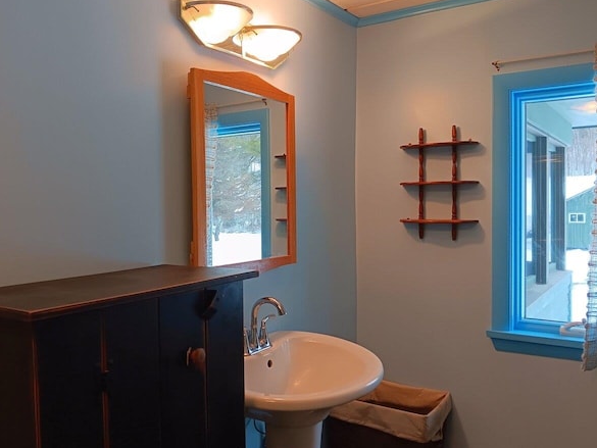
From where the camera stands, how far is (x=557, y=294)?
2.33 meters

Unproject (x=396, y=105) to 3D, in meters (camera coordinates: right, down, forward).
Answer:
(0.47, -0.57, 2.54)

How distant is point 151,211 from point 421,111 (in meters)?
1.43

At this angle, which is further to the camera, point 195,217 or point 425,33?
point 425,33

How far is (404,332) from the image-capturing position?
2578mm

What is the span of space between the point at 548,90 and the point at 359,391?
5.01ft

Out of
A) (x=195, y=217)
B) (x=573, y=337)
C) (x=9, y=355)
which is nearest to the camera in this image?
(x=9, y=355)

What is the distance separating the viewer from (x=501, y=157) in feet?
7.54

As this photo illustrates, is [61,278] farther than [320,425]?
No

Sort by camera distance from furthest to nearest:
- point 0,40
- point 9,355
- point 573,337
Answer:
point 573,337 → point 0,40 → point 9,355

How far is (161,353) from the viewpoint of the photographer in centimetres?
116

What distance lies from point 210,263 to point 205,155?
0.35m

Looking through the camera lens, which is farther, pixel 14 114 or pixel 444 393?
pixel 444 393

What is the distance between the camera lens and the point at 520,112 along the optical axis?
234cm

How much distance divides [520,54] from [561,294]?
41.3 inches

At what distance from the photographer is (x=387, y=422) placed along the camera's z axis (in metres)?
2.27

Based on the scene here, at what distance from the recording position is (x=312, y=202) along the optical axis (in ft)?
7.67

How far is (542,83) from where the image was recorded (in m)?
2.19

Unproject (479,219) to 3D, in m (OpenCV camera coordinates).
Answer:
(0.80, -0.02, 2.36)

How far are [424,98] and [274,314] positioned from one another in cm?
123

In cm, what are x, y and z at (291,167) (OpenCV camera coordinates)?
(-3, -22, 211)

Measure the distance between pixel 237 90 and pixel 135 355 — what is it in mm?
1055

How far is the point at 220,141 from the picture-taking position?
1.79 meters
